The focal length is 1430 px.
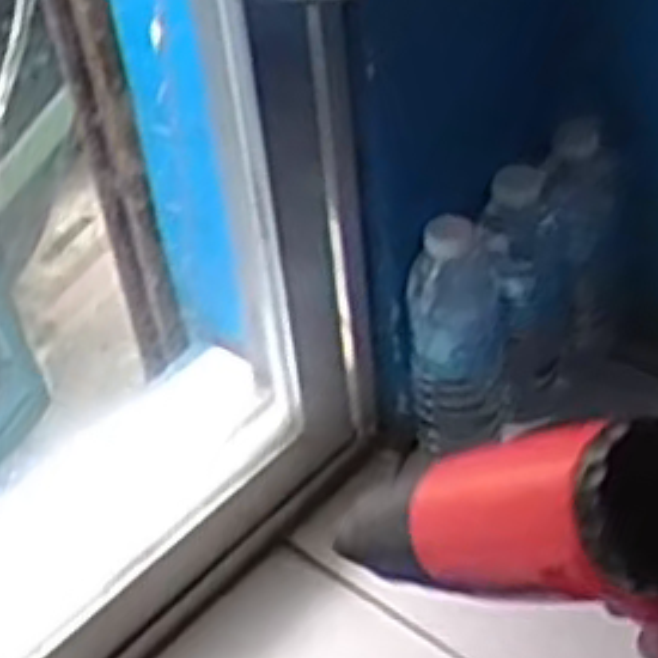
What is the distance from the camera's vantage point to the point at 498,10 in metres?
0.939

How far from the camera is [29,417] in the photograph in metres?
0.766

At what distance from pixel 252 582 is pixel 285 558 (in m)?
0.030

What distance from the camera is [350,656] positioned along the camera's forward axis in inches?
35.62

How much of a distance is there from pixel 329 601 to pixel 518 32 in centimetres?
39.9

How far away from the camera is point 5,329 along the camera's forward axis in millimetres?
725

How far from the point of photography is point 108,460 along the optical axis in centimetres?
113.4

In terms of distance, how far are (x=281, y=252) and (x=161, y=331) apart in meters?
0.343

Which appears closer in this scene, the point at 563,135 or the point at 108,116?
the point at 563,135

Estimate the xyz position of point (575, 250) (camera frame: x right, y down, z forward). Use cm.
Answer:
(16.8, -5.4, 97.7)

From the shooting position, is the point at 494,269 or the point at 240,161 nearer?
the point at 240,161

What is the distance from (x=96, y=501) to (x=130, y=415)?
7.3 centimetres

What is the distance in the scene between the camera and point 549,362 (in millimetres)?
1026

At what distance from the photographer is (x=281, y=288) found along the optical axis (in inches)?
35.49

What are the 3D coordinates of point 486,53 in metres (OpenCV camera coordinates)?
(0.107, -0.186, 0.975)

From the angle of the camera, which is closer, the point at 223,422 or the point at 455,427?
the point at 455,427

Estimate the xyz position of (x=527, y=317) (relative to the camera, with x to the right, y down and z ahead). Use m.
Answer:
(0.135, -0.008, 0.972)

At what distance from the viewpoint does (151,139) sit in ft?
3.356

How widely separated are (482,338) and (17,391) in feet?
1.044

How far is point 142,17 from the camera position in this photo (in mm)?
923

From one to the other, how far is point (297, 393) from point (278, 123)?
20.0 cm

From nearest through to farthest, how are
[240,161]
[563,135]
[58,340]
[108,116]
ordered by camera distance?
[240,161], [563,135], [108,116], [58,340]

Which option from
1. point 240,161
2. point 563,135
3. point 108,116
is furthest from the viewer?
point 108,116
